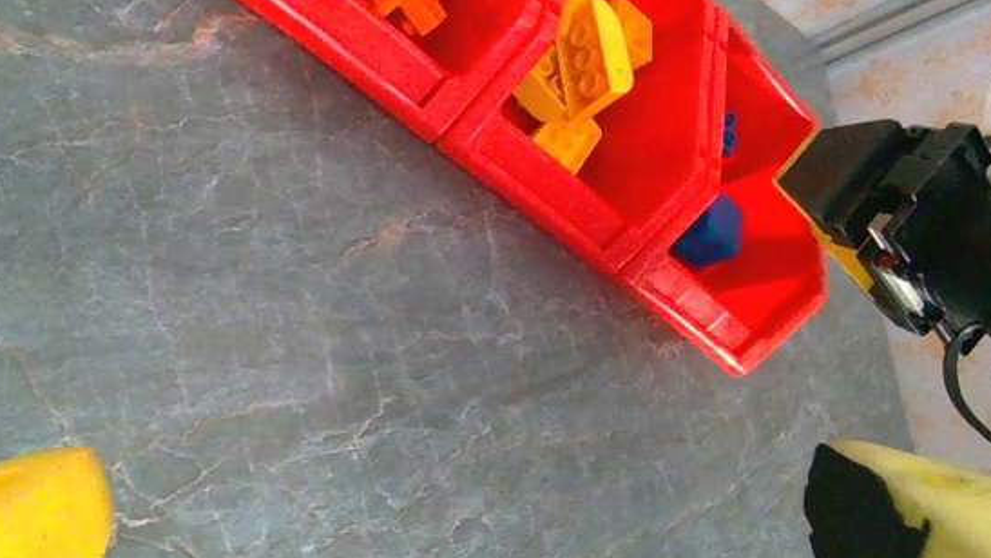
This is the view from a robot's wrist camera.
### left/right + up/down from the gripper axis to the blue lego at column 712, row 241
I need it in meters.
0.150 m right, 0.120 m down

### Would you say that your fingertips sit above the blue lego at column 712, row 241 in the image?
No

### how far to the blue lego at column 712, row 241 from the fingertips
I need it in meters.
Approximately 0.353 m

